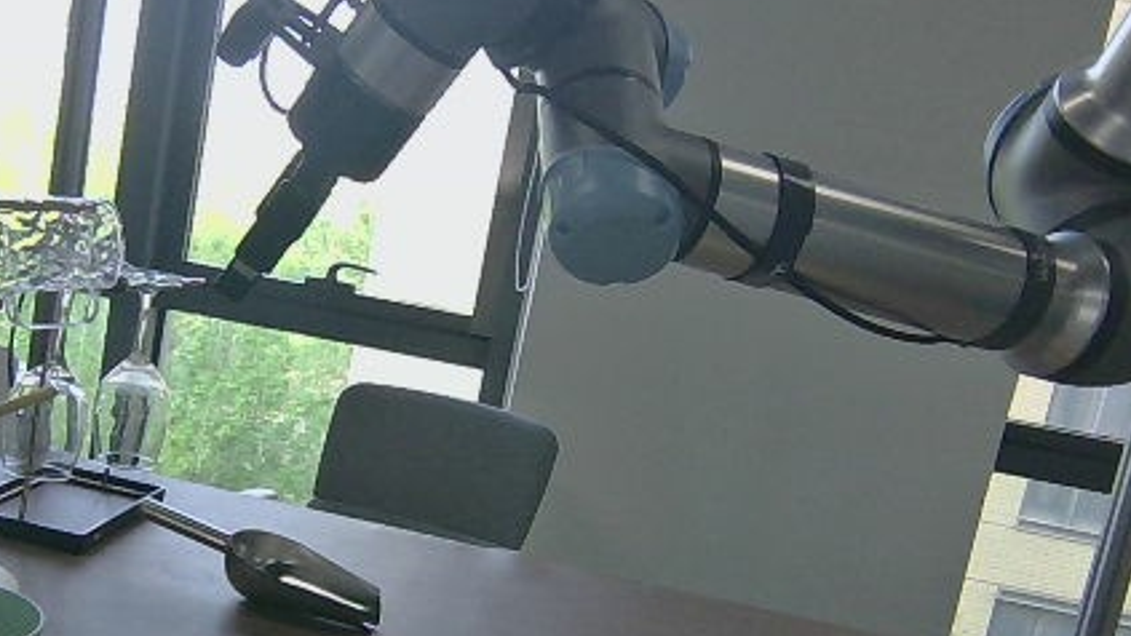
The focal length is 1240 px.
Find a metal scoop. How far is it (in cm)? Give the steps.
Position in the image: (274, 567)
Edges: (140, 503), (379, 623)
Apparent size = √((379 − 140)² + (623 − 503)²) = 267 px
Actual size ≈ 24.5 cm
Distance from the camera = focal length × actual size ÷ apparent size = 1240 × 24.5 ÷ 267 = 113.8 cm
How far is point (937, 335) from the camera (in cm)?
78.2
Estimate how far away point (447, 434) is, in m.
2.324
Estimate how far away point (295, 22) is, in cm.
74.8
